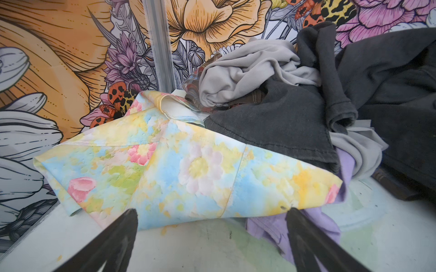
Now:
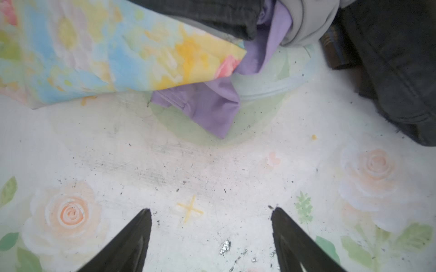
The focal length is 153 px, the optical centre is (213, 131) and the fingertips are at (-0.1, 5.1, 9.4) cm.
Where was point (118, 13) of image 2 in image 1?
[251, 154]
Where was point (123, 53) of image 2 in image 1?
[248, 181]
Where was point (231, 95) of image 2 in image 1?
[331, 225]
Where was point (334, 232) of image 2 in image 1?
out of view
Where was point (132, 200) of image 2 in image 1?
out of view
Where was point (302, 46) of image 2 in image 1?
[358, 180]
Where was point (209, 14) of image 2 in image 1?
[305, 155]
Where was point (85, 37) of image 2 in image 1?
[217, 169]
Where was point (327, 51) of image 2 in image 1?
[385, 184]
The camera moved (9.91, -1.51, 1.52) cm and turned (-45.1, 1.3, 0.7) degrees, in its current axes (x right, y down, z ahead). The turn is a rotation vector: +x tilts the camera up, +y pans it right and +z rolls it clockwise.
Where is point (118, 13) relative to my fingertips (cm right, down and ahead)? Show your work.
Match in image 1: (251, 154)
Lens distortion: small
Corrected for the turn = (251, 154) rotated by (45.1, -1.3, -0.7) degrees = (255, 17)
Shift in x = 255 − 118 = 137 px
Pixels from centre = 255 − 213 = 42 px
Depth = (focal length × move right − pixels from centre × move ahead) ÷ shift = (153 × 9.91 − 42 × 1.52) ÷ 137 = (1516.23 − 63.84) ÷ 137 = 1452.39 ÷ 137 = 10.6 cm
Right of the camera ≈ -6.5 cm
Down from the camera ≈ -7.6 cm
Offset = (right, down, depth) − fingertips = (-6.5, -7.6, 10.6) − (-0.1, 5.1, 9.4) = (-6.4, -12.7, 1.2) cm
Between the fingers? no
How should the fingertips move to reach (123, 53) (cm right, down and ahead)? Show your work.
Match in image 1: (248, 181)
Lens distortion: small
Corrected for the turn = (248, 181) rotated by (45.1, -1.3, -0.7) degrees = (246, 53)
Shift in x = 246 − 123 = 123 px
Pixels from centre = 246 − 213 = 33 px
Depth = (focal length × move right − pixels from centre × move ahead) ÷ shift = (153 × 9.91 − 33 × 1.52) ÷ 123 = (1516.23 − 50.16) ÷ 123 = 1466.07 ÷ 123 = 11.9 cm
Right of the camera ≈ -6.9 cm
Down from the camera ≈ -5.7 cm
Offset = (right, down, depth) − fingertips = (-6.9, -5.7, 11.9) − (-0.1, 5.1, 9.4) = (-6.8, -10.8, 2.5) cm
Between the fingers? no
